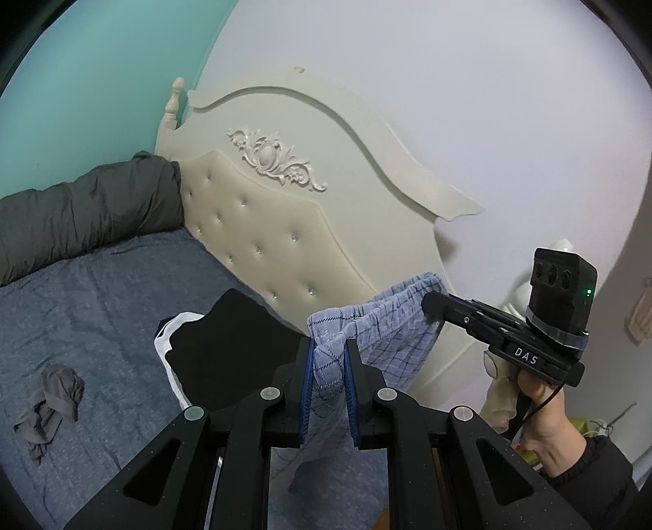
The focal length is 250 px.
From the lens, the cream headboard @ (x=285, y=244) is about 0.604 m away.
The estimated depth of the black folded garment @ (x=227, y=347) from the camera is 0.326 m.
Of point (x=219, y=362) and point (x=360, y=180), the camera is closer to point (x=219, y=362).
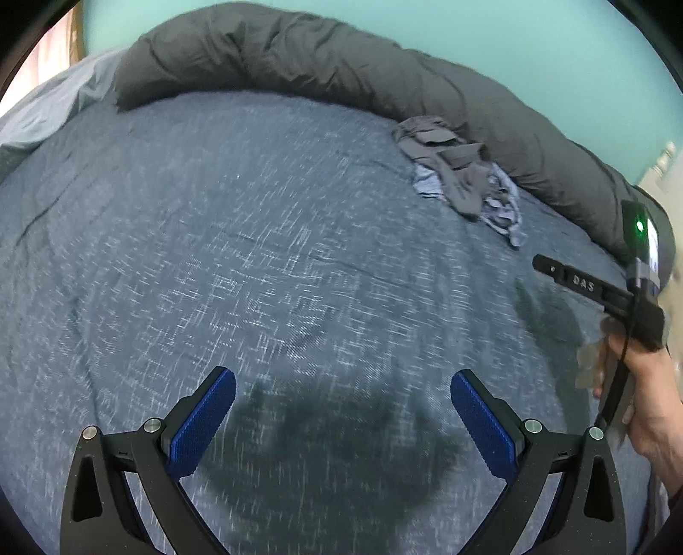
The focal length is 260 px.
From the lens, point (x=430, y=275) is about 0.234 m away.
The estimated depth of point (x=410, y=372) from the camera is 0.179 m.
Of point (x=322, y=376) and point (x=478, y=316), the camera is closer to point (x=322, y=376).
